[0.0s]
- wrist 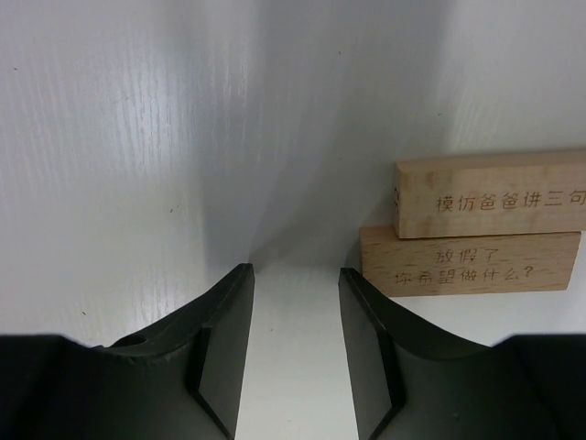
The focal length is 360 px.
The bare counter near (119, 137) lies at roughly 5 inches from the camera.
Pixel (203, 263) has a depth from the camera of 6 inches.
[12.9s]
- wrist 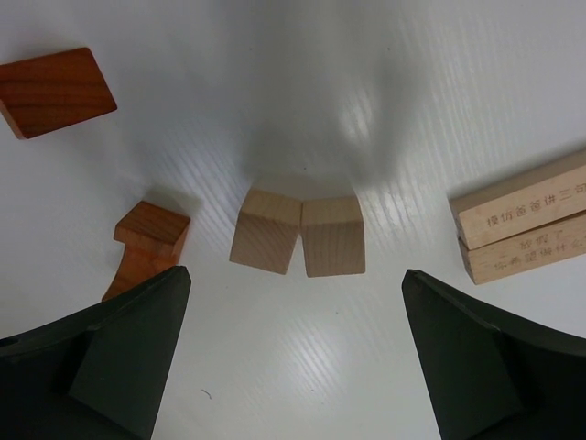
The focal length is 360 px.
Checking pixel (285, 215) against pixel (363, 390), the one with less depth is pixel (285, 215).
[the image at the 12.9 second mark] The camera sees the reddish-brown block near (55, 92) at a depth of 6 inches.
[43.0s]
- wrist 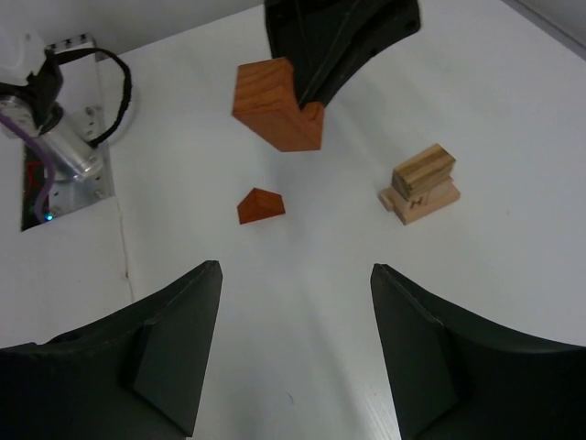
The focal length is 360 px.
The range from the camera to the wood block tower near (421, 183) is 14 inches.
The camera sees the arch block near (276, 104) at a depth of 7 inches.
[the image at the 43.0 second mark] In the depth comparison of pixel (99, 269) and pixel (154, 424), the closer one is pixel (154, 424).
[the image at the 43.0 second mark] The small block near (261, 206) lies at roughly 17 inches from the camera.
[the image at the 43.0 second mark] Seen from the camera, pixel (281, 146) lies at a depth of 9 inches.
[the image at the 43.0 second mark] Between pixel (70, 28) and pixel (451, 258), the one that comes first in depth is pixel (451, 258).
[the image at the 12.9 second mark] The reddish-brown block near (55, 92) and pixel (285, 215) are 5 inches apart.
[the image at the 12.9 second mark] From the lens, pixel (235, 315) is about 9 inches away.
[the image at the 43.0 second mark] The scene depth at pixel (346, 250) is 16 inches.
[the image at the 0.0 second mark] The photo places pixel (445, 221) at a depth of 5 inches.
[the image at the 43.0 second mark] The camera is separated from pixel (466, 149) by 18 inches.
